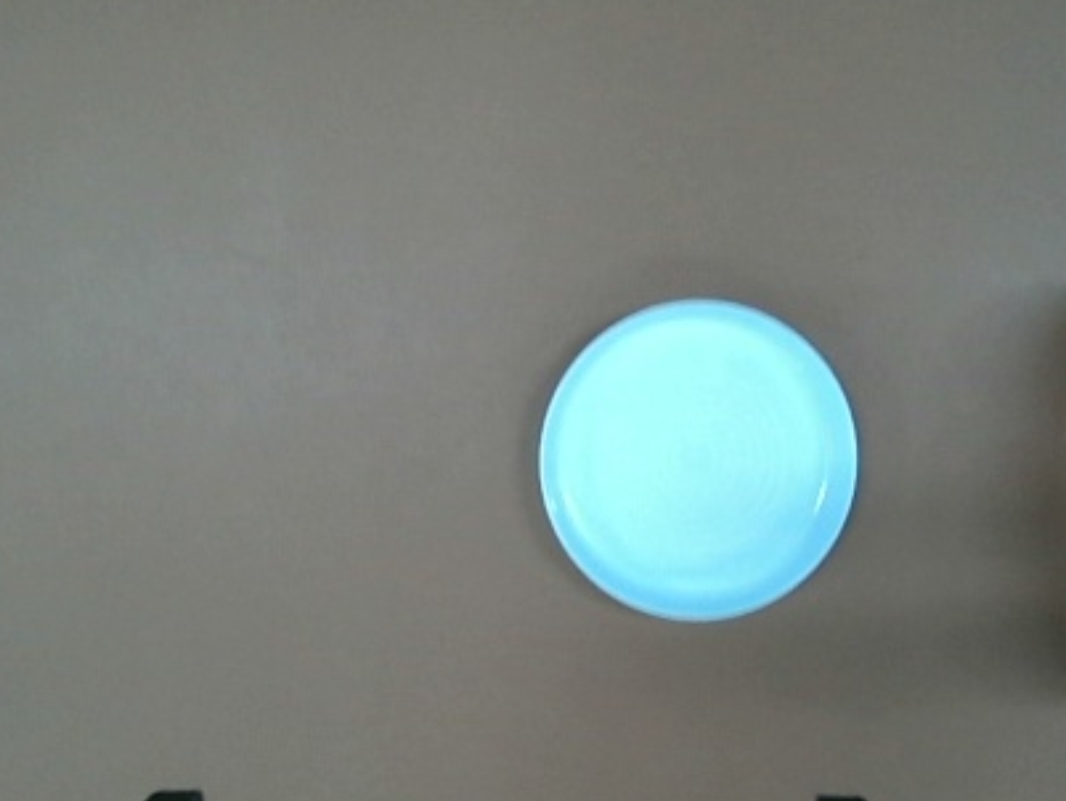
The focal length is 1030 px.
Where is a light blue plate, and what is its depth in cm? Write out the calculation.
Pixel: (698, 433)
Edge pixels: (586, 573), (811, 348)
Size in pixels = √((811 - 586)² + (573 - 348)²) = 318 px
Real size ≈ 18.7 cm
Distance = focal length × real size / size in pixels = 1030 × 18.7 / 318 = 60.6 cm
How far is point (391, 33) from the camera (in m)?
0.602
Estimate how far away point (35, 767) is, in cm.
62.8
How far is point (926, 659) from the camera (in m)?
0.629
